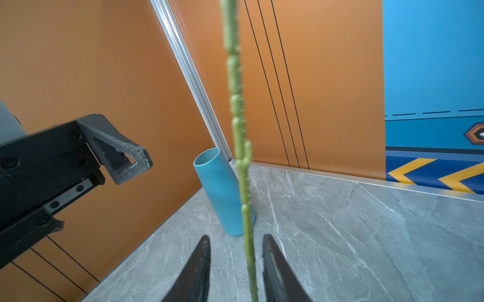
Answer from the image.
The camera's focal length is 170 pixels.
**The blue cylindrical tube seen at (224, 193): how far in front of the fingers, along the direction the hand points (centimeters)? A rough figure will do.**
approx. 25 cm

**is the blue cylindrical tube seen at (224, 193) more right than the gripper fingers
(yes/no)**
no

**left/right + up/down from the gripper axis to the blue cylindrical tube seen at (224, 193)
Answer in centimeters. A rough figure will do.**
2 cm to the left, then 18 cm down

